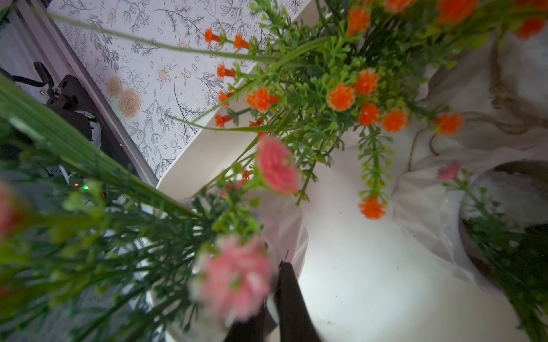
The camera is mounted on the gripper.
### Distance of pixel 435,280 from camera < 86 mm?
No

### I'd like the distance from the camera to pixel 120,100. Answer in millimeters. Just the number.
287

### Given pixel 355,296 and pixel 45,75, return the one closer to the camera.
pixel 355,296

